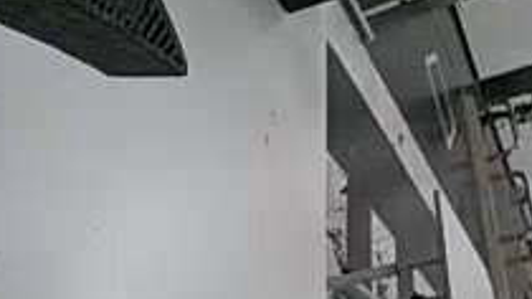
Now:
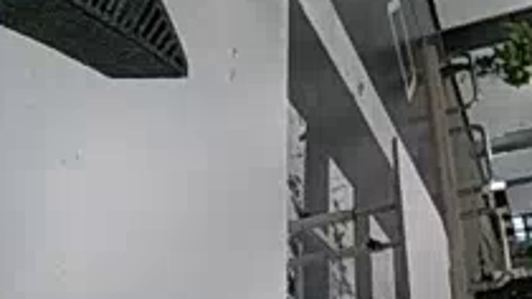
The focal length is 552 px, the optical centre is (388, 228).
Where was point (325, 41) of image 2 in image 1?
[364, 94]
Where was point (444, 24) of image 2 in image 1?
[482, 73]
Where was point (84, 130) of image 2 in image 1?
[110, 203]
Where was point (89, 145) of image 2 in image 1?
[115, 219]
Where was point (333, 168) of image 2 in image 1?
[374, 220]
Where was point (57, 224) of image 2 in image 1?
out of view
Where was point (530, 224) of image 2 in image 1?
out of view
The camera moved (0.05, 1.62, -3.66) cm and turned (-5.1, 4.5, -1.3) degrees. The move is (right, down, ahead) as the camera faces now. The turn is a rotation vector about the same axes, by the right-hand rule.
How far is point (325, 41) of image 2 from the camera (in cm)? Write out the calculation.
Match in image 1: (364, 94)
Lens distortion: small
Corrected for the turn = (364, 94) rotated by (5.1, -4.5, 1.3) degrees = (323, 39)
Shift in x = 323 − 325 = -2 px, too small to triangulate
Depth ≈ 362.1 cm
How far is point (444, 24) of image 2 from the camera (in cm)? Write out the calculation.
Match in image 1: (482, 73)
Lens distortion: small
Corrected for the turn = (482, 73) rotated by (5.1, -4.5, 1.3) degrees = (444, 22)
Shift in y = 22 − 24 = -2 px, too small to triangulate
Depth ≈ 1035.8 cm
